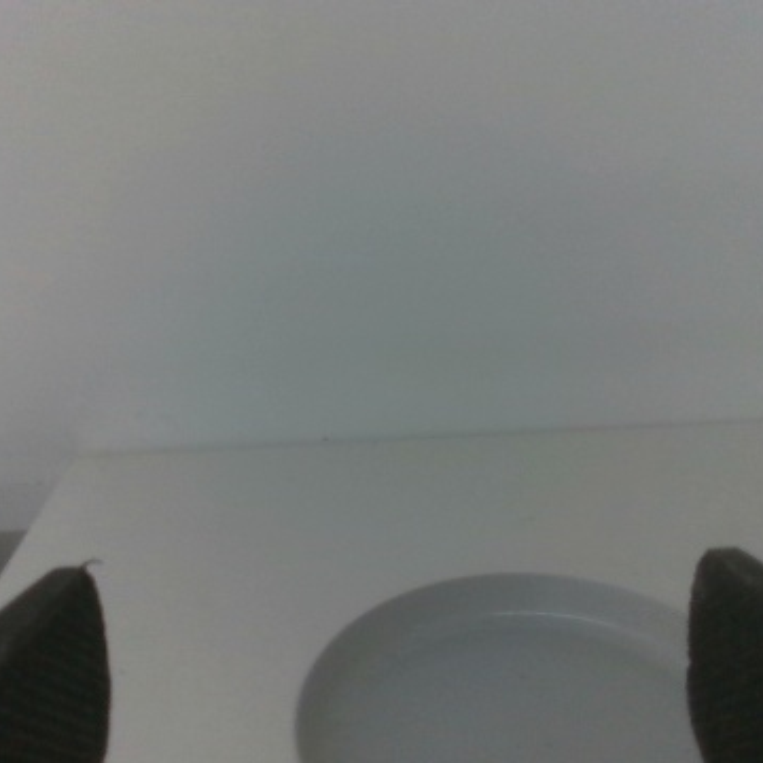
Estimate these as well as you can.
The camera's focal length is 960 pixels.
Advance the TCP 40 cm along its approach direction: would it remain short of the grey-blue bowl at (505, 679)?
No
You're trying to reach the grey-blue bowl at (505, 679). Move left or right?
Right
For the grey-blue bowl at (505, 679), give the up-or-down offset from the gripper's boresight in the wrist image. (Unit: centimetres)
20.0 cm down
